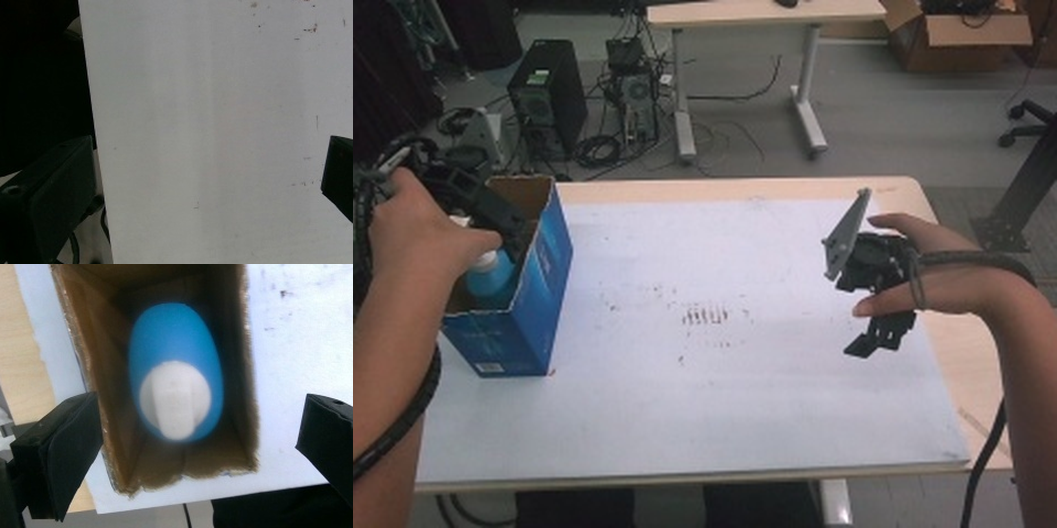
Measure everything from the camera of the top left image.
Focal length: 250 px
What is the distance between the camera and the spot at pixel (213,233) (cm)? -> about 27.2 centimeters
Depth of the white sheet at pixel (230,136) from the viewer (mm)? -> about 263 millimeters
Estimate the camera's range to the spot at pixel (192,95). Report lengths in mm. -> about 263 millimeters
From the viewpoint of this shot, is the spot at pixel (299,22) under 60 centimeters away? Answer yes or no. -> yes
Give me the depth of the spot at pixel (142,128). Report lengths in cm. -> about 27.0 centimeters
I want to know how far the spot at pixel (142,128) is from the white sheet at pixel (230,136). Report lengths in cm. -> about 9.5 centimeters
